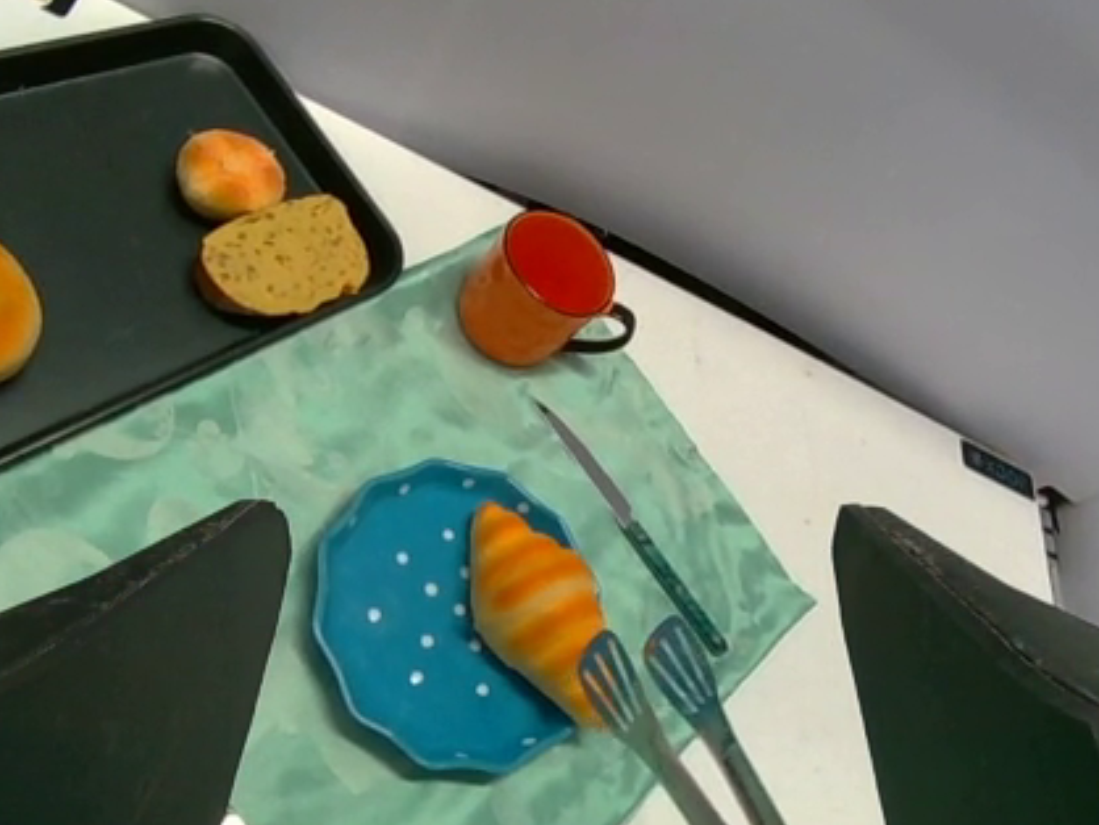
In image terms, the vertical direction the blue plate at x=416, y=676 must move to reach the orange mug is up.
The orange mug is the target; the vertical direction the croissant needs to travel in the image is up.
